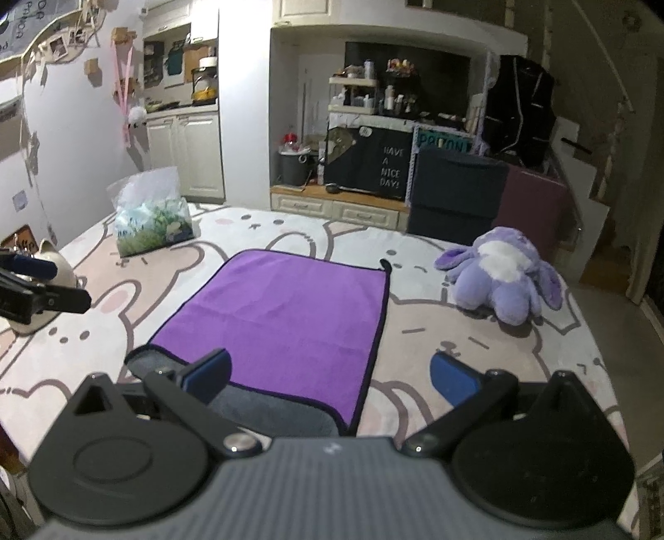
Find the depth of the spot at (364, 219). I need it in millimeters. 2238 millimeters
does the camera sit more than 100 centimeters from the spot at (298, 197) yes
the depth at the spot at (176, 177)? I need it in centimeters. 58.2 centimeters
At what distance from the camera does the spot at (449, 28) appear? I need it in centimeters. 129.8 centimeters
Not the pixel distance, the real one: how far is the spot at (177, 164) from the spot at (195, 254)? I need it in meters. 2.378 meters
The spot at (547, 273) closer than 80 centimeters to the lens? yes
